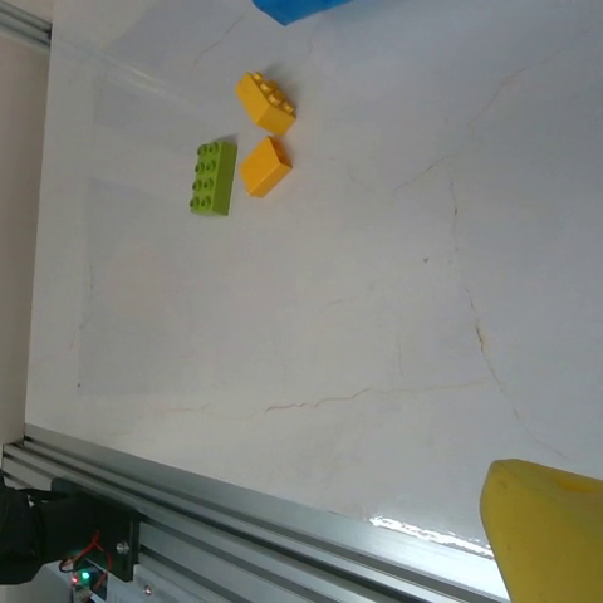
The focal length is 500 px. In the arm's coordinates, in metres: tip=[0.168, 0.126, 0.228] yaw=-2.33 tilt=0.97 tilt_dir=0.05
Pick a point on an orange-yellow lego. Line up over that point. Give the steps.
Orange-yellow lego: pixel (268, 107)
Where the gripper would land: (560, 413)
Offset right in the image ~ -0.168 m
Offset up in the image ~ 0.219 m
Image right, in the arm's axes = (cos(yaw), sin(yaw)) = (cos(-2.33), sin(-2.33)) = (-0.688, -0.725)
Image up, in the arm's axes = (-sin(yaw), cos(yaw)) = (0.725, -0.688)
Move = offset right * image right + offset up * image up = -0.168 * (-0.688, -0.725) + 0.219 * (0.725, -0.688) = (0.274, -0.029) m
Target = tip + move = (0.168, 0.126) + (0.274, -0.029) = (0.442, 0.097) m
Distance to move = sqrt(0.274**2 + (-0.029)**2) = 0.276 m
Lined up already (within 0.02 m)? 0.276 >= 0.02, so no
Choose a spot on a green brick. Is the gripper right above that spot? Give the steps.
Green brick: pixel (215, 166)
Where the gripper would land: (560, 413)
Offset right in the image ~ -0.243 m
Offset up in the image ~ 0.198 m
Image right, in the arm's axes = (cos(yaw), sin(yaw)) = (cos(-2.33), sin(-2.33)) = (-0.688, -0.725)
Image up, in the arm's axes = (-sin(yaw), cos(yaw)) = (0.725, -0.688)
Move = offset right * image right + offset up * image up = -0.243 * (-0.688, -0.725) + 0.198 * (0.725, -0.688) = (0.311, 0.040) m
Target = tip + move = (0.168, 0.126) + (0.311, 0.040) = (0.479, 0.166) m
Distance to move = sqrt(0.311**2 + 0.040**2) = 0.314 m
Lined up (within 0.02 m)? 0.314 >= 0.02, so no
